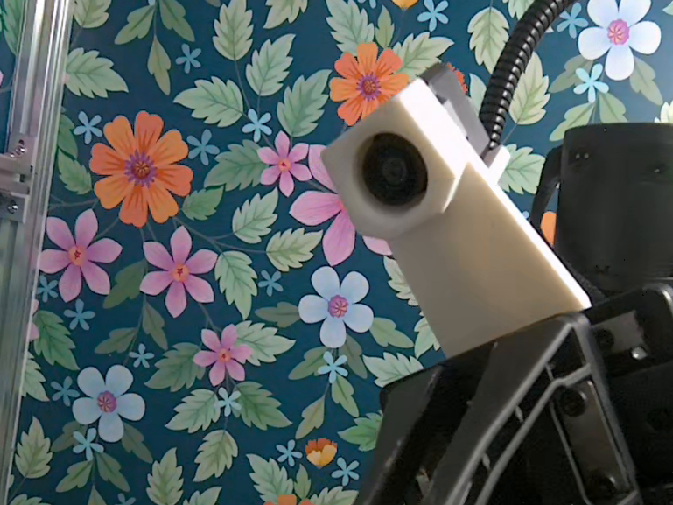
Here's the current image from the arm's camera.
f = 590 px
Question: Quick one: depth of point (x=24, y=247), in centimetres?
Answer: ~72.4 centimetres

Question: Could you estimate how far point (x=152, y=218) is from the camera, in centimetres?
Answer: ~72.7 centimetres

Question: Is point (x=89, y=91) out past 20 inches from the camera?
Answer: yes

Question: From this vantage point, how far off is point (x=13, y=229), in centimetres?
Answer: ~72.0 centimetres

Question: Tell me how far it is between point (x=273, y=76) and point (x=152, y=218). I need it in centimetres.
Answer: ~20.7 centimetres

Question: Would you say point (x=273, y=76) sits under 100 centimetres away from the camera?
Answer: yes

